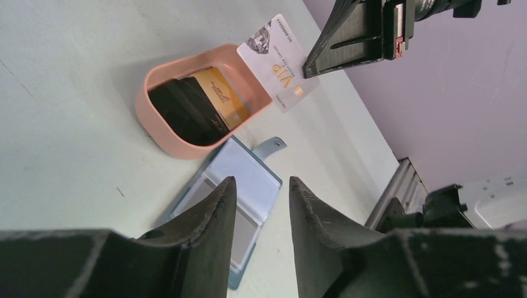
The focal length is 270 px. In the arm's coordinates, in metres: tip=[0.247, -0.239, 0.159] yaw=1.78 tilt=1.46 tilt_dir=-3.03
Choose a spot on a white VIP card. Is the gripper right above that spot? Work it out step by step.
White VIP card: at (271, 53)
Where the gripper would land: (161, 234)
Error right in the picture: about 0.028 m
Error up in the picture: about 0.150 m
Picture right, in the arm's axes = (cos(yaw), sin(yaw)) = (cos(1.78), sin(1.78)) = (-0.208, 0.978)
Picture up, in the arm's axes = (-sin(yaw), cos(yaw)) = (-0.978, -0.208)
Move = error right * picture right + error up * picture up = 0.028 * (-0.208, 0.978) + 0.150 * (-0.978, -0.208) = (-0.153, -0.004) m
Target = tip + move = (0.247, -0.239) + (-0.153, -0.004) = (0.094, -0.243) m
Length of the move = sqrt((-0.153)^2 + (-0.004)^2) = 0.153 m
Lined up (within 0.02 m)? 0.153 >= 0.02, so no
